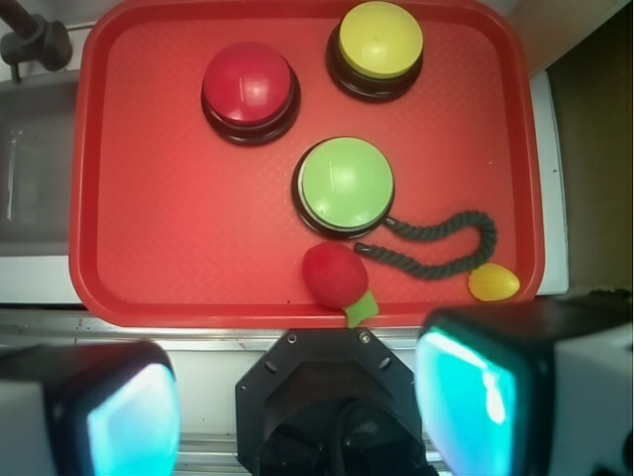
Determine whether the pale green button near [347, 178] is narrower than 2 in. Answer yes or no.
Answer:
no
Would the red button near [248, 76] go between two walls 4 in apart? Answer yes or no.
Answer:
yes
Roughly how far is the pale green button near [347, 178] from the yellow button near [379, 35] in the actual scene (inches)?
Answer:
4.9 in
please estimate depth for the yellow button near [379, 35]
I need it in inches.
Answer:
10.3 in
